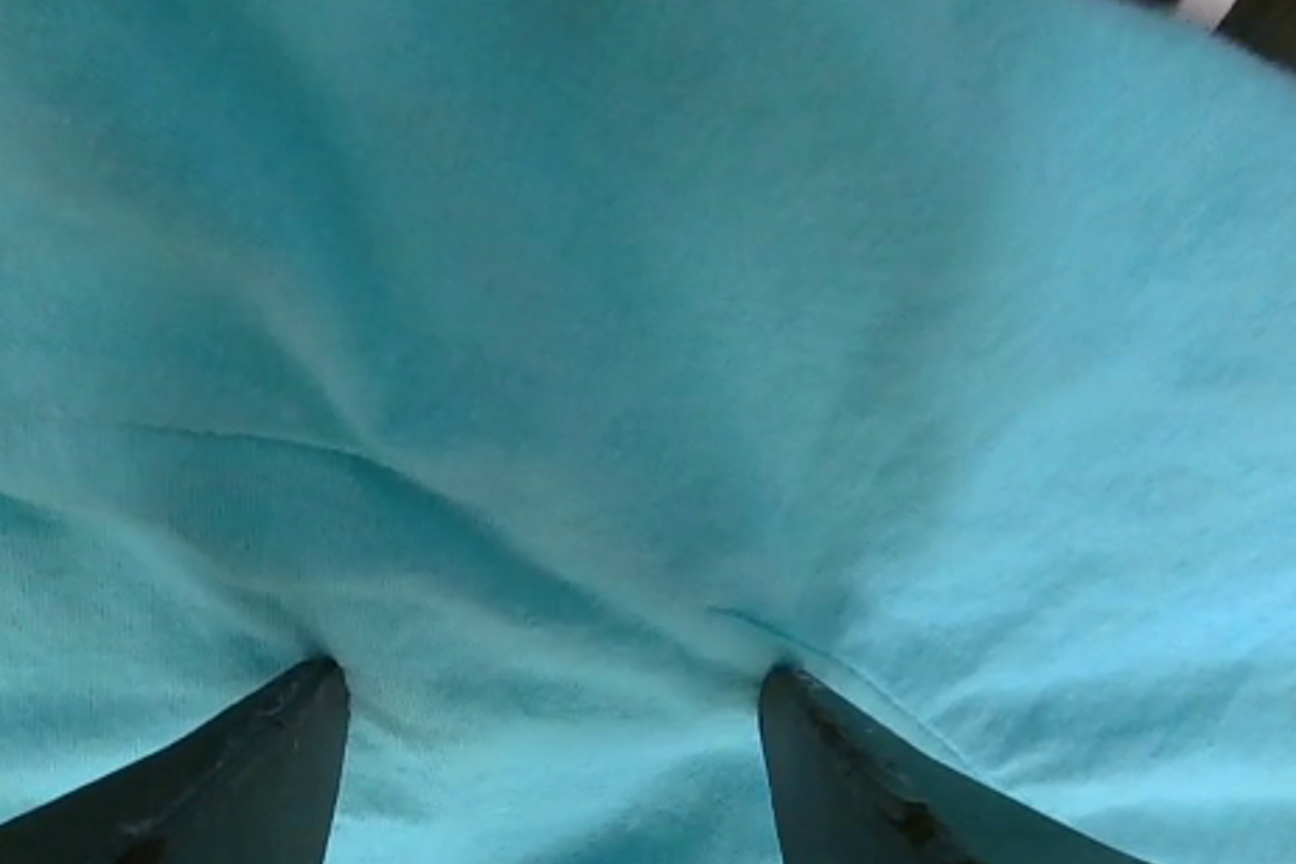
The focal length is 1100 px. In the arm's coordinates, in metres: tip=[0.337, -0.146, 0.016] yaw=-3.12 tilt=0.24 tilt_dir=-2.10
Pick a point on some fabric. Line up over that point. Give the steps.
Fabric: at (568, 298)
Where the gripper would land: (548, 687)
Gap right in the image ~ 0.002 m
Gap up in the image ~ 0.055 m
Image right, in the arm's axes = (cos(yaw), sin(yaw)) = (cos(-3.12), sin(-3.12)) = (-1.000, -0.022)
Image up, in the arm's axes = (-sin(yaw), cos(yaw)) = (0.022, -1.000)
Move = gap right * image right + gap up * image up = 0.002 * (-1.000, -0.022) + 0.055 * (0.022, -1.000) = (-0.001, -0.055) m
Target = tip + move = (0.337, -0.146) + (-0.001, -0.055) = (0.336, -0.201) m
Length of the move = sqrt((-0.001)**2 + (-0.055)**2) = 0.055 m
Already lined up (within 0.02 m)? 0.055 >= 0.02, so no
